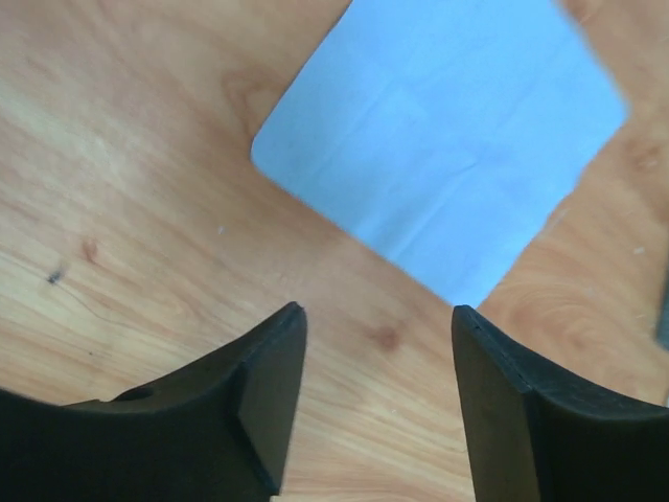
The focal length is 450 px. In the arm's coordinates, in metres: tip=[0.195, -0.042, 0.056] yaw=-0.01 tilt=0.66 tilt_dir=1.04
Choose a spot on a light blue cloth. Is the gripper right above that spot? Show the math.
Light blue cloth: pixel (446, 115)
Where the gripper would land: (333, 260)
Gap right in the picture: about 0.051 m
Gap up in the picture: about 0.062 m
Picture right, in the arm's axes = (cos(yaw), sin(yaw)) = (cos(-0.01), sin(-0.01)) = (1.000, -0.010)
Picture up, in the arm's axes = (-sin(yaw), cos(yaw)) = (0.010, 1.000)
Move = gap right * picture right + gap up * picture up = 0.051 * (1.000, -0.010) + 0.062 * (0.010, 1.000) = (0.052, 0.061) m
Goal = tip + move = (0.195, -0.042) + (0.052, 0.061) = (0.247, 0.019) m
Distance to move = sqrt(0.052^2 + 0.061^2) = 0.080 m
Lined up (within 0.02 m)? 0.080 >= 0.02, so no
